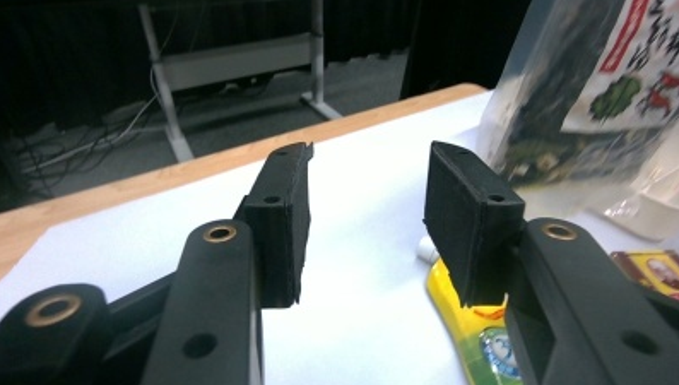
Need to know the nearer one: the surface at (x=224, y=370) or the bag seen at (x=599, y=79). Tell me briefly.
Should be the surface at (x=224, y=370).
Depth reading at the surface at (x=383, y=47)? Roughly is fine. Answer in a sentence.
It's roughly 105 inches from the lens.
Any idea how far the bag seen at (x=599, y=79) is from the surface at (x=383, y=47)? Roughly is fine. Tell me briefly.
Around 104 inches, point to point.
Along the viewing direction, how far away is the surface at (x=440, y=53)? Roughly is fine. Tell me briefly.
About 61 inches from the camera.
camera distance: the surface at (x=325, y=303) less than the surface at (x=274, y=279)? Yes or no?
No.
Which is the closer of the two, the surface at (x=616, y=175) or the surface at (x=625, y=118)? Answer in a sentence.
The surface at (x=625, y=118) sits closer.
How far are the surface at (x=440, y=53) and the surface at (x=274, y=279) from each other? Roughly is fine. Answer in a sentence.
It comes to 65 inches.
